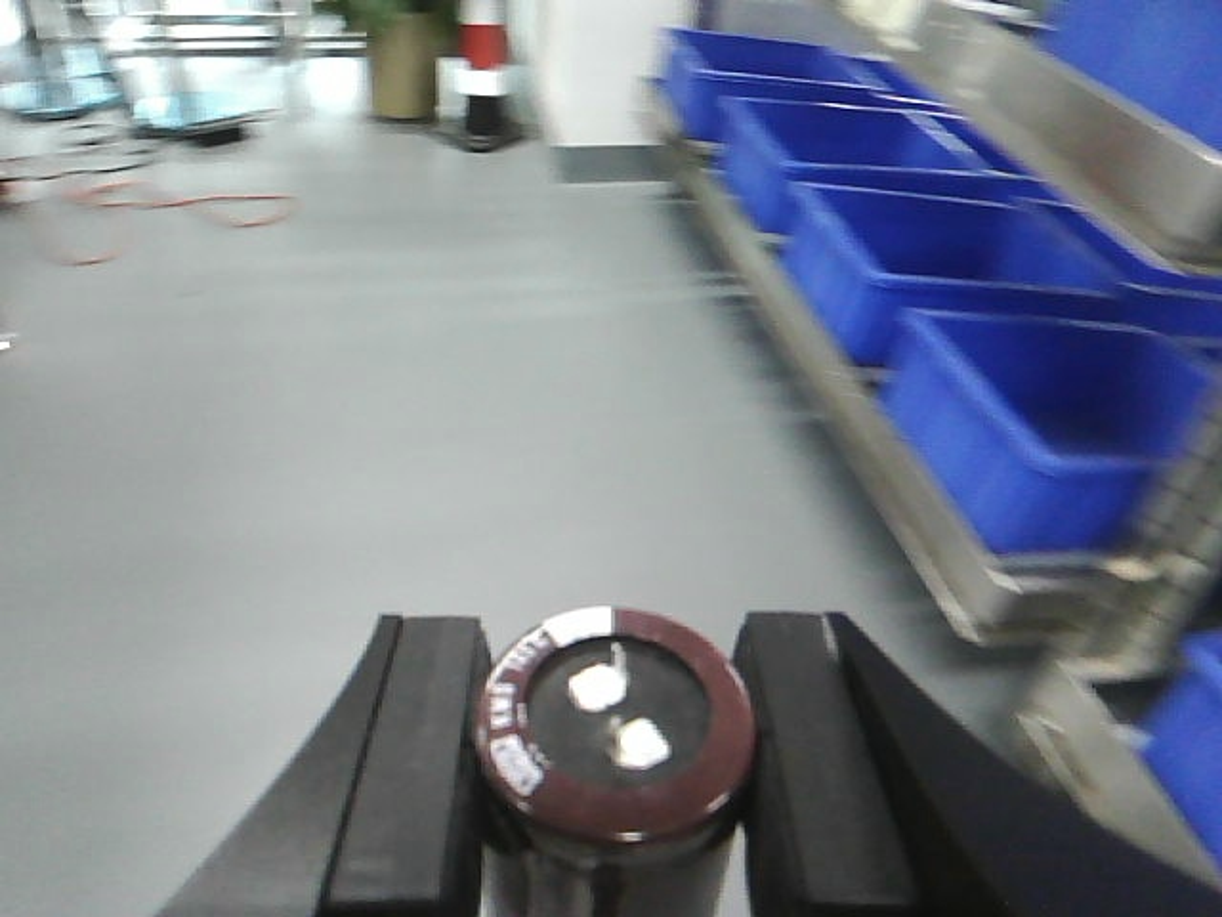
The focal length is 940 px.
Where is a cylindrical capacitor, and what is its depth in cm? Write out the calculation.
Position in the image: (613, 717)
Edges: (482, 762), (751, 762)
Size in the image = 751 - 482 = 269 px
Physical size: about 3.0 cm
Depth = focal length * physical size / size in the image = 940 * 3.0 / 269 = 10.5 cm
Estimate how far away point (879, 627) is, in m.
1.536
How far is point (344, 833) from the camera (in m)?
0.087
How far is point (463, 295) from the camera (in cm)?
220.8
